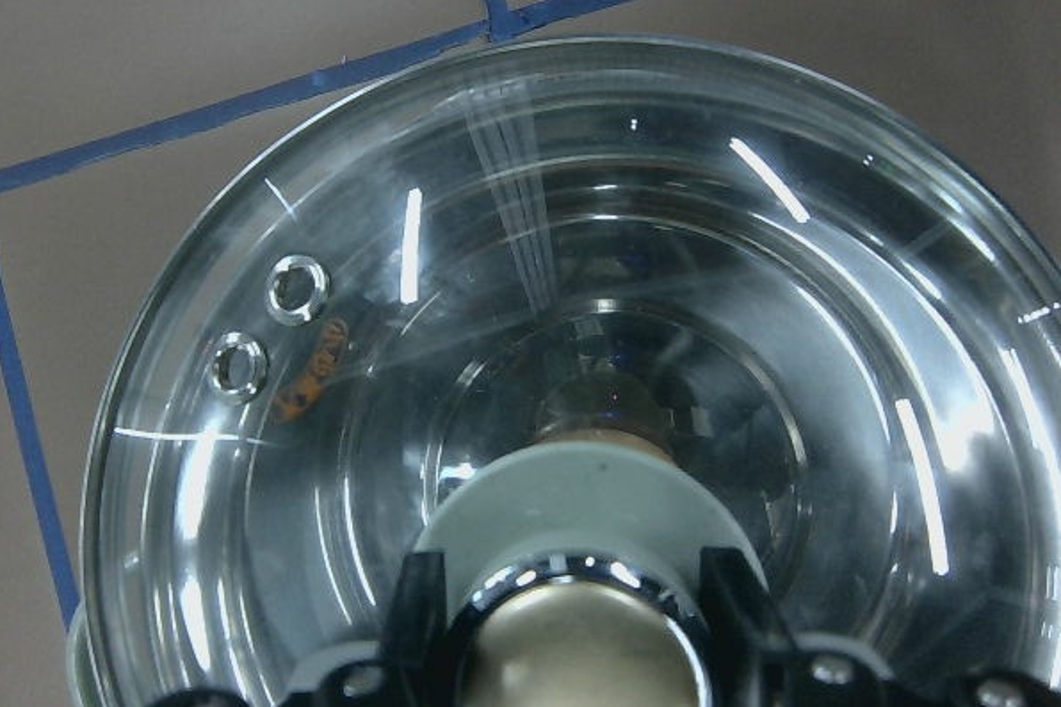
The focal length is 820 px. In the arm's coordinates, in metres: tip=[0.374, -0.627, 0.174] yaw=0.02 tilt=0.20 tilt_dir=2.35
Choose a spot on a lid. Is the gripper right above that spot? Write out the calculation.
Lid: pixel (586, 262)
Where the gripper would land: (572, 601)
Offset right in the image ≈ 0.000 m
Offset up in the image ≈ 0.073 m
Image right, in the arm's axes = (cos(yaw), sin(yaw)) = (cos(0.02), sin(0.02)) = (1.000, 0.020)
Image up, in the arm's axes = (-sin(yaw), cos(yaw)) = (-0.020, 1.000)
Move = offset right × image right + offset up × image up = 0.000 × (1.000, 0.020) + 0.073 × (-0.020, 1.000) = (-0.001, 0.073) m
New position = tip + move = (0.374, -0.627) + (-0.001, 0.073) = (0.373, -0.554) m
Distance to move = √((-0.001)² + 0.073²) = 0.073 m
Lined up (within 0.02 m)? 0.073 ≥ 0.02, so no
